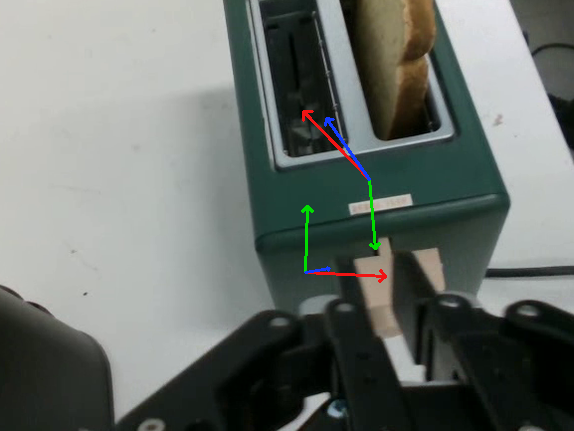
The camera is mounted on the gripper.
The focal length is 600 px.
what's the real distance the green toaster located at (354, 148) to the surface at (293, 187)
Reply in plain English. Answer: Approximately 3.7 cm.
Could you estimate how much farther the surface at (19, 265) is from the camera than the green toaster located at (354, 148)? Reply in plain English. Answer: About 17.6 cm.
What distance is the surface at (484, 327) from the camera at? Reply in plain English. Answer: The depth is 13.9 cm.
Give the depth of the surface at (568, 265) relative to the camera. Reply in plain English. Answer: Roughly 42.7 cm from the viewpoint.
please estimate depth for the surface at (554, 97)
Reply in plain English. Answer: 113.4 cm, roughly.
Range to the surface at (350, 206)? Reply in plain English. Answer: Depth: 29.1 cm.
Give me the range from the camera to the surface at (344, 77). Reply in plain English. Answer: That's 32.9 cm.
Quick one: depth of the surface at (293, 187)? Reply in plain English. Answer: The surface at (293, 187) sits about 30.0 cm away.
